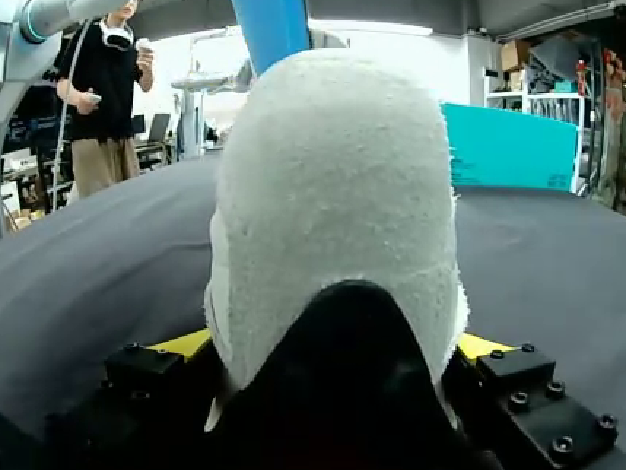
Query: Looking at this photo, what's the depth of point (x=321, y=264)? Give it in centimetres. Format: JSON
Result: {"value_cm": 6.4}
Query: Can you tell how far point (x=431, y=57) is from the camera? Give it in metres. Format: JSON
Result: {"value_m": 4.203}
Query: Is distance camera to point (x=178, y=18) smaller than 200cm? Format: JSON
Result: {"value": false}
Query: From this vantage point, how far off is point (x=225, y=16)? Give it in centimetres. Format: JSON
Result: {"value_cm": 403.2}
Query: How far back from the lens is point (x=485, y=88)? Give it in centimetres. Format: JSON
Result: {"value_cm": 410.5}
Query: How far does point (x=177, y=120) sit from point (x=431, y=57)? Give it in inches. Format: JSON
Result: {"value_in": 165.1}
